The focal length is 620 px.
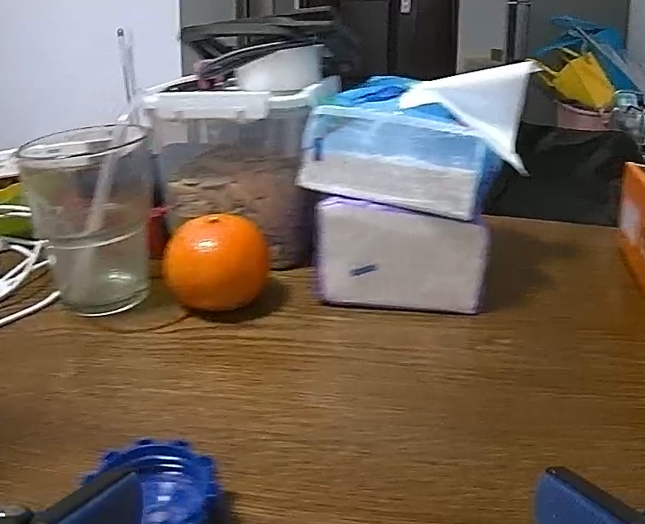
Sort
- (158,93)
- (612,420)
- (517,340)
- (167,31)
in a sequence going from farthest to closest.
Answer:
(167,31), (158,93), (517,340), (612,420)

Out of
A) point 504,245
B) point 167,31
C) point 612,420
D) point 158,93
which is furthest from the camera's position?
point 167,31

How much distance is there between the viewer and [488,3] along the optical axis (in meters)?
4.148

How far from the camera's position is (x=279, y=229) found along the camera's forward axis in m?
0.413

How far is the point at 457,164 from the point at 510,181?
1.170m

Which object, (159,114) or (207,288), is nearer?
(207,288)

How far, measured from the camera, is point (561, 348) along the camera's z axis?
1.094 ft

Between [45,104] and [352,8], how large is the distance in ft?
8.267

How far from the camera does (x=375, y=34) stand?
14.321ft

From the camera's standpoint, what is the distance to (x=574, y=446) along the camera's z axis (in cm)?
25.7

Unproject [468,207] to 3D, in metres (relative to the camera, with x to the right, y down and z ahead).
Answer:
(0.080, -0.031, 0.335)

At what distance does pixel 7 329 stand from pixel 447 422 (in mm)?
274

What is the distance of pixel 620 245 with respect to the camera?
18.24 inches

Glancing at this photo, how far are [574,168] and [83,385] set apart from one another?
1.366 meters

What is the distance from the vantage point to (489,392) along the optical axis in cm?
29.7

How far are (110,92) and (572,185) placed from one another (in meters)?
2.001

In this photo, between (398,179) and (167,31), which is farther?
(167,31)

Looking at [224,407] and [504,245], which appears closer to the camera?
[224,407]

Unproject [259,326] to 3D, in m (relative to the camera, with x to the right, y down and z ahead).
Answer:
(-0.037, 0.037, 0.360)

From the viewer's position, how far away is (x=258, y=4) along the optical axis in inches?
144.55

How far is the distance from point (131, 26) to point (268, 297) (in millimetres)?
2419

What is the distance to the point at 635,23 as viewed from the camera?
7.980 feet

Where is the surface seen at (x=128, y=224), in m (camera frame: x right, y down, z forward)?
(-0.119, -0.025, 0.369)
